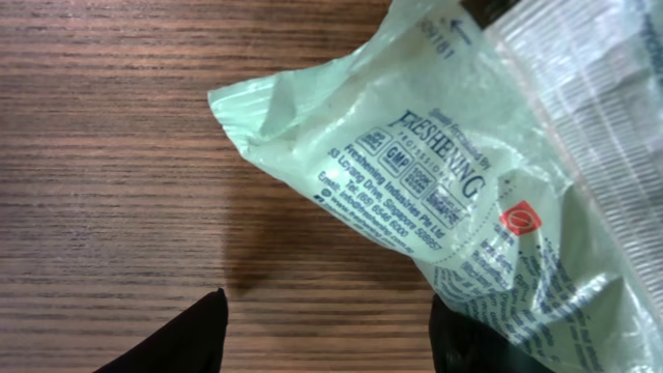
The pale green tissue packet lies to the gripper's right.
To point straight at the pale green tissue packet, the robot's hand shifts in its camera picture up.
